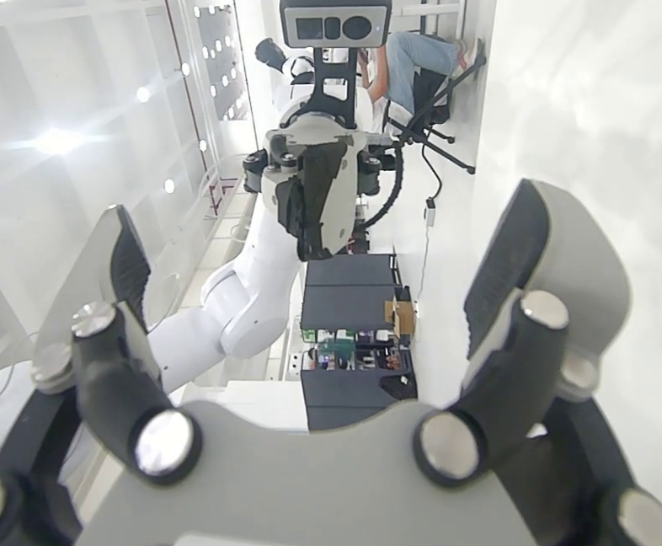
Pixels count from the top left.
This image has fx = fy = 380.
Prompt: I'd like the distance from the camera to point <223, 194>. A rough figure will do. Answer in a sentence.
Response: I'd say 6.7 m.

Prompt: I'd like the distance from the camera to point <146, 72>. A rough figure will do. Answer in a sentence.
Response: I'd say 4.8 m.

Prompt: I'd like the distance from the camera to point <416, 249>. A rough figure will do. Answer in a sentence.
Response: I'd say 4.2 m.

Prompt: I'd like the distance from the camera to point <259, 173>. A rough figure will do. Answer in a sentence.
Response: I'd say 0.2 m.

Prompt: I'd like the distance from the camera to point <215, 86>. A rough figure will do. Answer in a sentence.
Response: I'd say 6.0 m.

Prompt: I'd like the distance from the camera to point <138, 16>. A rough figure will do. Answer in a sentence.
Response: I'd say 4.5 m.

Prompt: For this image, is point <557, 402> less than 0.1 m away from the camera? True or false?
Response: True

